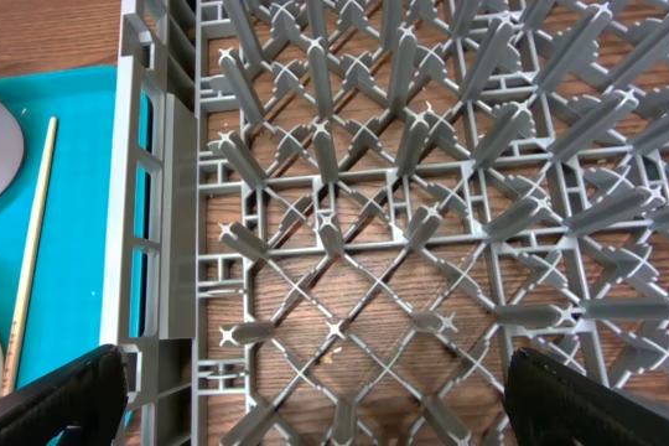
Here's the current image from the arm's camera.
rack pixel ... <418, 186>
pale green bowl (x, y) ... pale green bowl not visible
